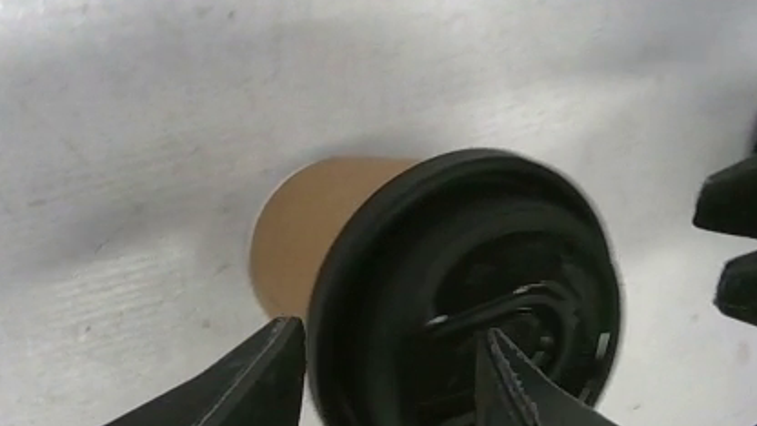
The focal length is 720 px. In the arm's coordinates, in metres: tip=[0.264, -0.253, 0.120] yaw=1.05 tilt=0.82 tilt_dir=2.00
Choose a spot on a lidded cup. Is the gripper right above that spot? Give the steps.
Lidded cup: pixel (463, 314)
Spot straight below the gripper: (377, 334)
Offset right in the image ~ 0.020 m
Offset up in the image ~ 0.001 m
Image right, in the arm's axes = (cos(yaw), sin(yaw)) = (cos(1.05), sin(1.05)) = (0.498, 0.867)
Image up, in the arm's axes = (-sin(yaw), cos(yaw)) = (-0.867, 0.498)
Move = offset right * image right + offset up * image up = 0.020 * (0.498, 0.867) + 0.001 * (-0.867, 0.498) = (0.009, 0.018) m
New position = tip + move = (0.264, -0.253) + (0.009, 0.018) = (0.273, -0.235) m
Distance to move = sqrt(0.009**2 + 0.018**2) = 0.02012 m
Lined up (within 0.02 m)? 0.02012 >= 0.02, so no
